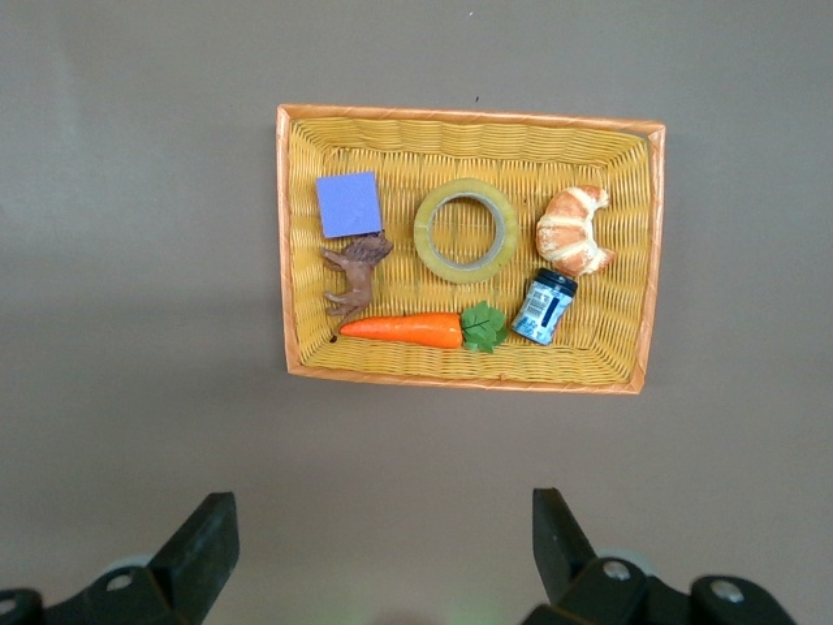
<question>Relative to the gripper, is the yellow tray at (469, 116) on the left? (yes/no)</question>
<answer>No.</answer>
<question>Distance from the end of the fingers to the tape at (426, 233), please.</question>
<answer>Around 40.3 cm, I'd say.</answer>
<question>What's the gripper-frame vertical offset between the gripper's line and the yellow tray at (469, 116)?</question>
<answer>Just 21.6 cm up.</answer>
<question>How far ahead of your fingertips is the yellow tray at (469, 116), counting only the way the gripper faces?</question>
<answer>Still 36.2 cm.</answer>
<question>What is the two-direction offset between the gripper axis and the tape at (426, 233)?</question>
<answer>You'd move 2.2 cm right and 10.2 cm up.</answer>
